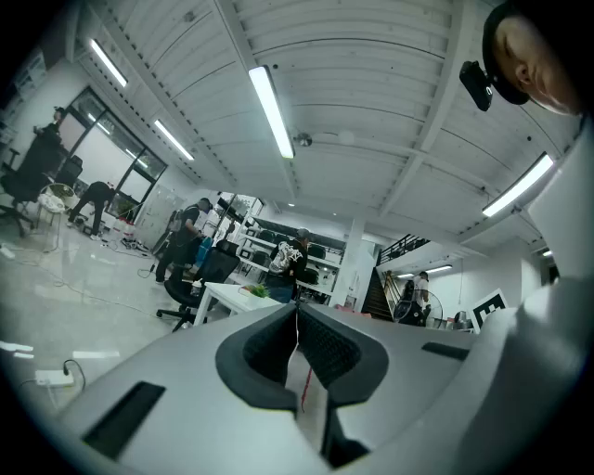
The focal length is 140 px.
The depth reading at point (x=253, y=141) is 2.31 m.
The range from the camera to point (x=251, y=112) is 1.72 m.
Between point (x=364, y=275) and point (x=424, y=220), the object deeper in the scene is point (x=364, y=275).
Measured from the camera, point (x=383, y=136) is 1.45 m away.
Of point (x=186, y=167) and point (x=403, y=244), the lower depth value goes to point (x=186, y=167).
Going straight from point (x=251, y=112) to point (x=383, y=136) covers 1.97 m.
